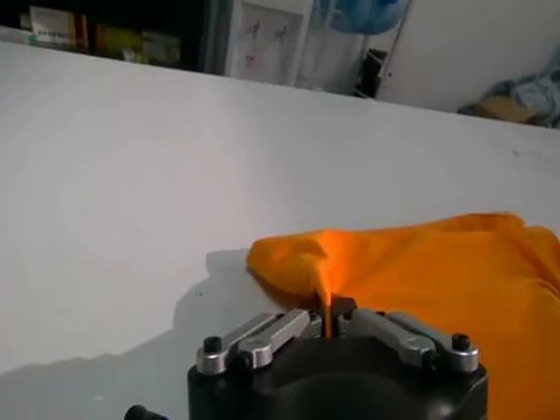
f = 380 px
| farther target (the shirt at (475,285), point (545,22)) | point (545,22) |
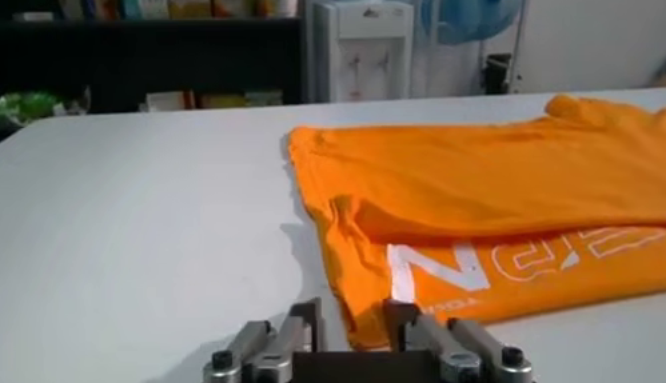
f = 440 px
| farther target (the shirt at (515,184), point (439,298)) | the shirt at (515,184) |
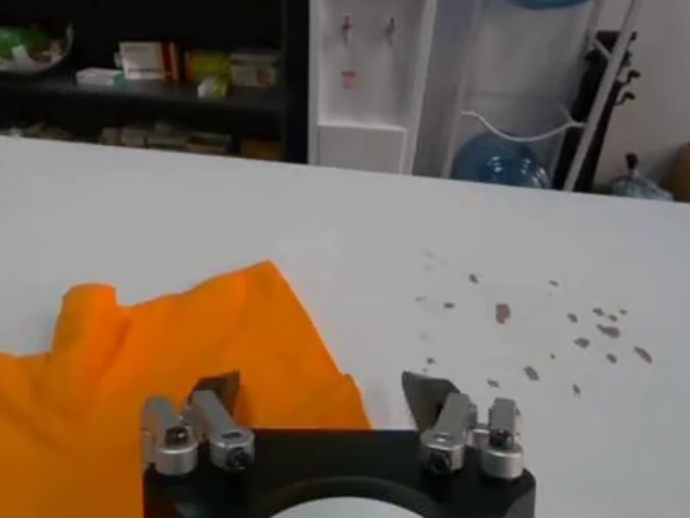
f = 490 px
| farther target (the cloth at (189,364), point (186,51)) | point (186,51) |
